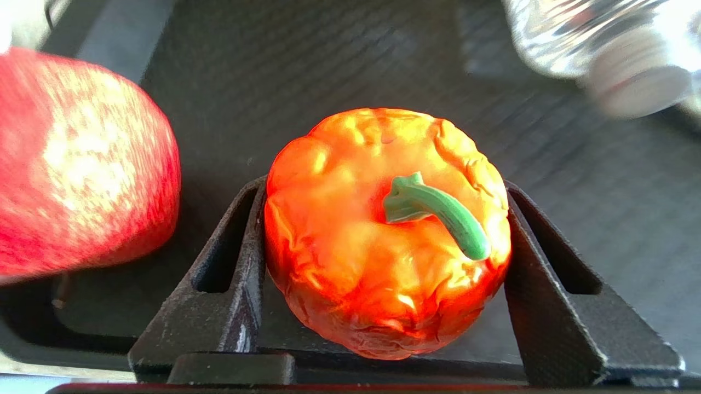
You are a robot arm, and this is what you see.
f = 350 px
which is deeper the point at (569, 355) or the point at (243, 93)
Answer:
The point at (243, 93)
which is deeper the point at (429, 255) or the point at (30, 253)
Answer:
The point at (30, 253)
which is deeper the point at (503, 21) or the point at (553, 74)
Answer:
The point at (503, 21)
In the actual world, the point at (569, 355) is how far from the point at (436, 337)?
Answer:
26 mm
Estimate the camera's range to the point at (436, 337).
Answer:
80 mm
